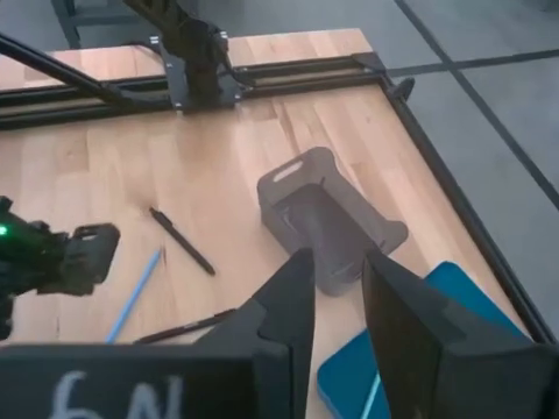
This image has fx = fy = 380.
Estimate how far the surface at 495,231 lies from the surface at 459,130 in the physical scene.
0.63 m
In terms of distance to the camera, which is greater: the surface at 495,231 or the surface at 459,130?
the surface at 459,130
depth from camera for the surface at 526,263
1.63 m
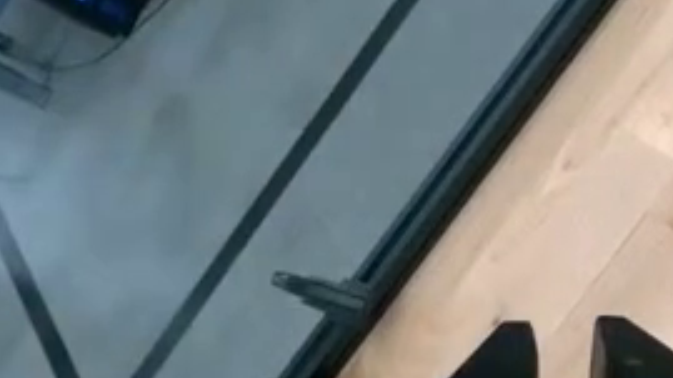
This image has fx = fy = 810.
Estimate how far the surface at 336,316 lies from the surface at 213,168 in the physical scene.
1.87 m
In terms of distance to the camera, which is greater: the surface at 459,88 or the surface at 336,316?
the surface at 459,88
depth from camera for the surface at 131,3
2.95 m
